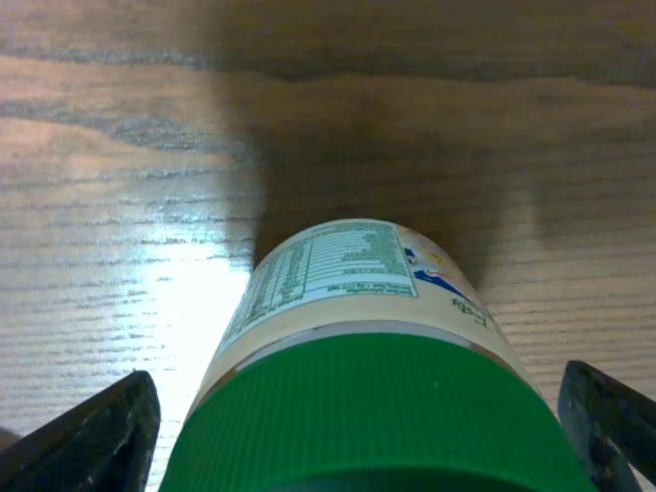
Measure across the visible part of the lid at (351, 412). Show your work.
True size ≈ 5.6 cm
Opposite edges: (194, 412), (551, 412)
Apparent size = 551 - 194 = 357 px
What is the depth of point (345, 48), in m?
0.108
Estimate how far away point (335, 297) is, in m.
0.081
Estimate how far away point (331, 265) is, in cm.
9.3
